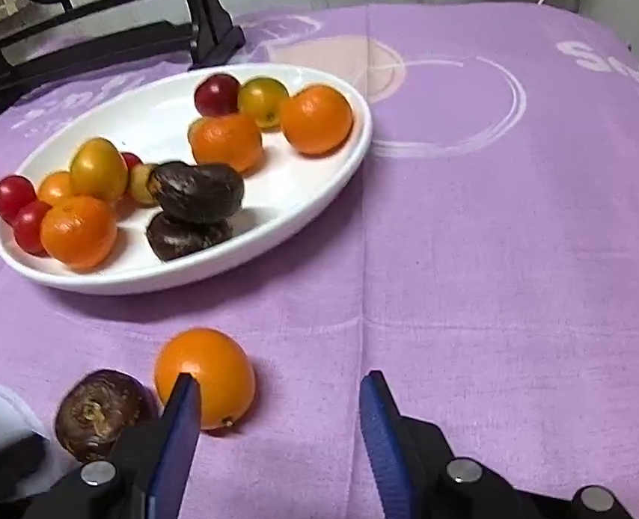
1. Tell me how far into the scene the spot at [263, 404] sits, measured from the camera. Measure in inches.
7.0 inches
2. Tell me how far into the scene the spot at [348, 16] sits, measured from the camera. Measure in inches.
18.9 inches
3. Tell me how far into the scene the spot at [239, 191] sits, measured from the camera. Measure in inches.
8.3 inches
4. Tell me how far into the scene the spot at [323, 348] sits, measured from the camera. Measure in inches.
7.6 inches
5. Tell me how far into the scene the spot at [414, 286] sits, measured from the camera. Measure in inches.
8.2 inches
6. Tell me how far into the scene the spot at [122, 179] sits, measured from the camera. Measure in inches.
9.9 inches
